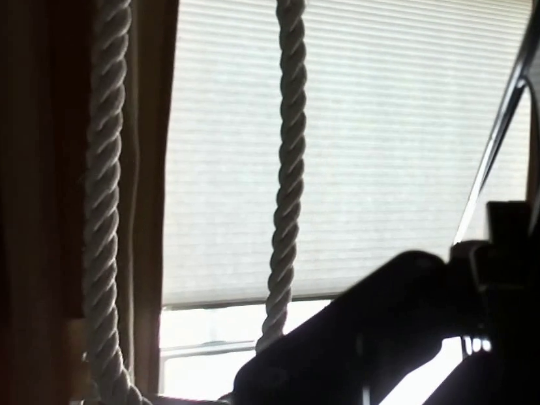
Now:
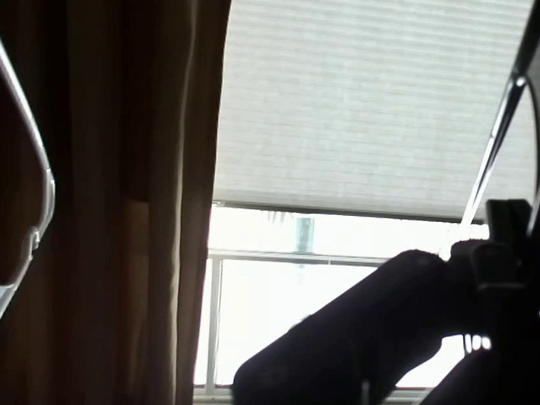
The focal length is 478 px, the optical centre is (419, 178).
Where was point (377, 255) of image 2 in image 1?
hidden
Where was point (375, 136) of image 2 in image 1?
[319, 224]
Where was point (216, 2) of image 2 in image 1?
[161, 126]
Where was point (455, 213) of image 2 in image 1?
hidden
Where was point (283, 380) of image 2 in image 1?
on the gripper
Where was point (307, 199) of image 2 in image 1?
[256, 291]
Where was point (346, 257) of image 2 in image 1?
hidden
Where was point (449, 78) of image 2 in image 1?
[384, 166]
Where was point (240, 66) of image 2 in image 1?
[181, 173]
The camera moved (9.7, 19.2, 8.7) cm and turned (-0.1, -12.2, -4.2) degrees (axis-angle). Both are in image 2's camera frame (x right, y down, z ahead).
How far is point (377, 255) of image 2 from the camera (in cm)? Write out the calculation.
In image 1: hidden, so can't triangulate
Depth ≈ 117.8 cm
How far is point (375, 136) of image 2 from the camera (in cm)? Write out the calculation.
In image 1: (319, 224)
Lens distortion: small
With the camera's turn undone = (319, 224) rotated by (0.1, 12.2, 4.2) degrees = (419, 219)
Disparity in y = 219 − 136 = 83 px
Pixels from centre = 219 − 178 = 41 px
Depth = (focal length × move down − pixels from centre × move ahead) / disparity = (478 × 19.2 − 41 × 8.7) / 83 = (9177.6 − 356.7) / 83 = 8820.9 / 83 = 106.3 cm
